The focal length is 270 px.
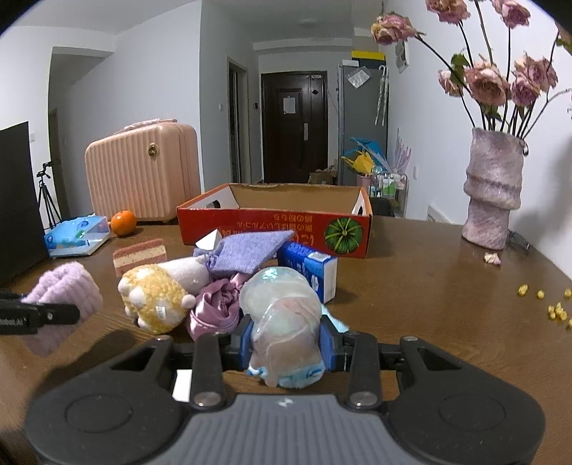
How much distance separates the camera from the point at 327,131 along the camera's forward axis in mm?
4326

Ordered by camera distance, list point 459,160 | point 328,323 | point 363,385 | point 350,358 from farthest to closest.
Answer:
point 459,160
point 328,323
point 350,358
point 363,385

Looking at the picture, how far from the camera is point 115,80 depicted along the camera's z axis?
2.278 m

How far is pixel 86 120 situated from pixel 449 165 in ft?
13.696

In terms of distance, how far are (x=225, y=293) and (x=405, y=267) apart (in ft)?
0.894

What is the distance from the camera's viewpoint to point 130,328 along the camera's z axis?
0.259m

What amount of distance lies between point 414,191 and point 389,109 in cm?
134.8

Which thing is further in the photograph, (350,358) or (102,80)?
(102,80)

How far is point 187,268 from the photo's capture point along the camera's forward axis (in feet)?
0.976

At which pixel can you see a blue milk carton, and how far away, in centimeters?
(311, 268), 29.1 centimeters

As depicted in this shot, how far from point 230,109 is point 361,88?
192.6cm

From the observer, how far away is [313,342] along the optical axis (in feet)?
0.405

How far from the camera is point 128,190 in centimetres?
55.0

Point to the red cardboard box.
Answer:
(271, 224)

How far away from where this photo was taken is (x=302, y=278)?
0.474ft

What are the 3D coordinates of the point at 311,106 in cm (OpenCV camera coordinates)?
(43.3, -269.7, 415.6)

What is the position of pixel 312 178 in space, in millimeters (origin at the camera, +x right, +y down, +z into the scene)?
(418, -1288, 4167)

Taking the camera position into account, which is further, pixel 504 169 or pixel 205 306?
pixel 504 169

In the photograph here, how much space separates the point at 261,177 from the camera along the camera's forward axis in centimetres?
481.5
